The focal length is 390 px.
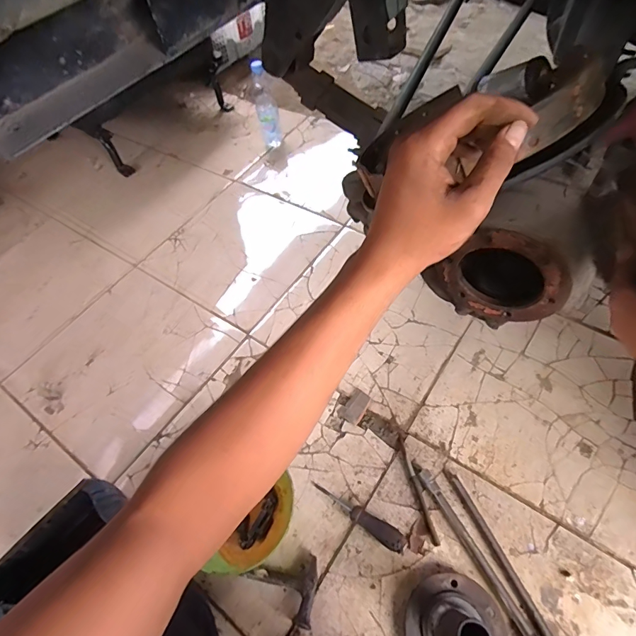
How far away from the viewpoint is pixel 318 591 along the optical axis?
0.59 m

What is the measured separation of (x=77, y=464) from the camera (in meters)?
0.73

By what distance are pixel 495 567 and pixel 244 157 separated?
115.8cm

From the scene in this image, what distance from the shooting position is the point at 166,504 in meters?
0.26

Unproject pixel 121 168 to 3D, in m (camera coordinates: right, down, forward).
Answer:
(-0.572, -0.434, 1.148)

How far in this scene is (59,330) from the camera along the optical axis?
0.89 meters

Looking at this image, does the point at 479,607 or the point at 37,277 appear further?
the point at 37,277

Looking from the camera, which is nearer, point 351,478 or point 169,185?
point 351,478

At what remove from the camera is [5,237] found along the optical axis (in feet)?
3.40

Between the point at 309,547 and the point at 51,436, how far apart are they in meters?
0.53

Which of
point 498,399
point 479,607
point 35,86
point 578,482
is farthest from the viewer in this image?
point 498,399

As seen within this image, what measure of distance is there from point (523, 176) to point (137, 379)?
777 millimetres

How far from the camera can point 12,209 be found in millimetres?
1035

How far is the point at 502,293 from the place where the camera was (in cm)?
48.1

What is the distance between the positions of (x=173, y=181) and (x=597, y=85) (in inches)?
41.02

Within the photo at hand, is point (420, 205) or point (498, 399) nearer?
point (420, 205)

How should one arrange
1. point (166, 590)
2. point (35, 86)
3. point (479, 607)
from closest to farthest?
point (166, 590) → point (35, 86) → point (479, 607)

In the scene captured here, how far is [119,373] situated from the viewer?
0.83m

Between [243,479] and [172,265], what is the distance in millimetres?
795

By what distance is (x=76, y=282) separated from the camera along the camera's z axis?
0.95 meters

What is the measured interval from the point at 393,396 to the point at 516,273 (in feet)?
1.19

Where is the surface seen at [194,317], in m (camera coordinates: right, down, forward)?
(-0.275, -0.001, 0.877)

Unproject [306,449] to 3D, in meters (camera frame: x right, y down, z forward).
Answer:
(-0.021, 0.238, 0.715)
